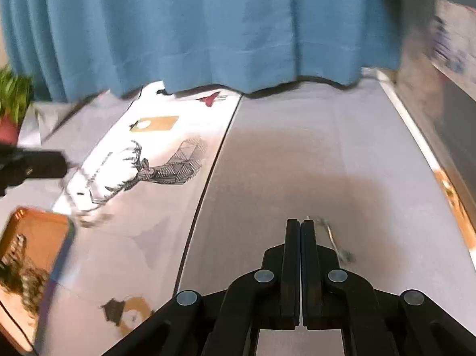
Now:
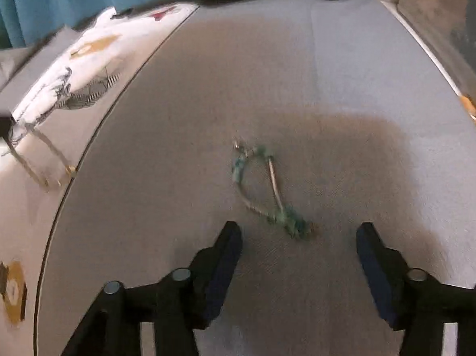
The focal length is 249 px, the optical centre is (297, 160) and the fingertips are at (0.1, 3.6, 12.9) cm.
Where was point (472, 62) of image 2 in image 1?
[446, 144]
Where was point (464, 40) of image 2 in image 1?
[441, 128]
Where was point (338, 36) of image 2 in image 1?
[355, 131]
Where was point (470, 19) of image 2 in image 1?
[445, 113]
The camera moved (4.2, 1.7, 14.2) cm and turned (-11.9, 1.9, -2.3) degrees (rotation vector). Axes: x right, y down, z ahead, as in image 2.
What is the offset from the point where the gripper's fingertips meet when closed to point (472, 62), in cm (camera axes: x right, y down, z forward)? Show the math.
In image 1: (446, 144)
Lens distortion: too large to triangulate
Depth ≈ 20.2 cm
Right of the camera ≈ 18.6 cm
Down from the camera ≈ -10.5 cm
From the fingertips = (right, down, depth) - fingertips = (18.6, -10.5, 20.2) - (0.1, 3.6, 12.9) = (18.5, -14.1, 7.3) cm
Between the fingers? no
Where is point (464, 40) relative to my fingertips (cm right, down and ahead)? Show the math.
In image 1: (441, 128)
Lens distortion: too large to triangulate
Depth ≈ 20.6 cm
Right of the camera ≈ 18.5 cm
Down from the camera ≈ -13.3 cm
From the fingertips = (right, down, depth) - fingertips = (18.5, -13.3, 20.6) - (0.1, 3.6, 12.9) = (18.4, -16.9, 7.7) cm
Between the fingers? no
